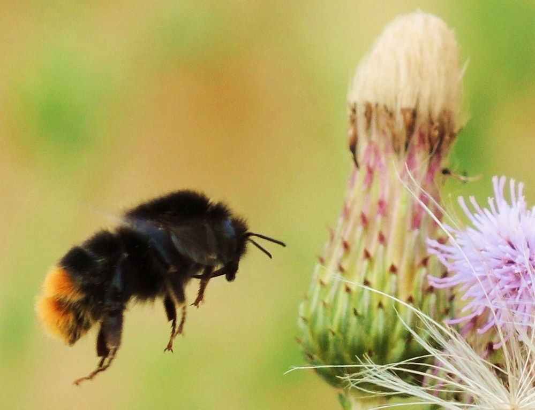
Looking at this picture, how long is the thistle bud, in centimeters? Leave out the unit.
Answer:
2.3
